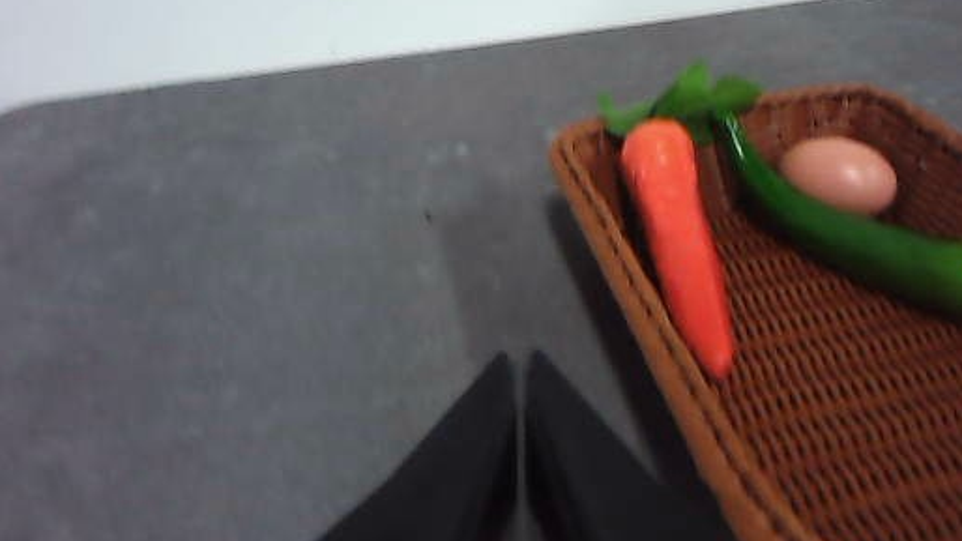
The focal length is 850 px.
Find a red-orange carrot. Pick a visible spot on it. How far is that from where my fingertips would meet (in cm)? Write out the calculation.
Where the fingertips would meet: at (528, 375), depth ≈ 12.3 cm
Red-orange carrot: at (659, 146), depth ≈ 42.0 cm
Forward = object depth - fingertip depth = 42.0 - 12.3 = 29.7 cm
Right of the fingertips ≈ 6.8 cm
Down from the fingertips ≈ -4.2 cm
Total distance = √(forward² + right² + down²) = √(29.7² + 6.8² + (-4.2)²) = 30.8 cm
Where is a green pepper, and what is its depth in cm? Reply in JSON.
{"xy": [953, 277], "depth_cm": 35.8}
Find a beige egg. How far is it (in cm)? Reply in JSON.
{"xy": [841, 171], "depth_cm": 43.2}
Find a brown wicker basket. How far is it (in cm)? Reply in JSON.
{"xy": [904, 459], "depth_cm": 31.5}
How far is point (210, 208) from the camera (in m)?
0.54
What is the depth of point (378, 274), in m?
0.47
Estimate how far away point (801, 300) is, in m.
0.40
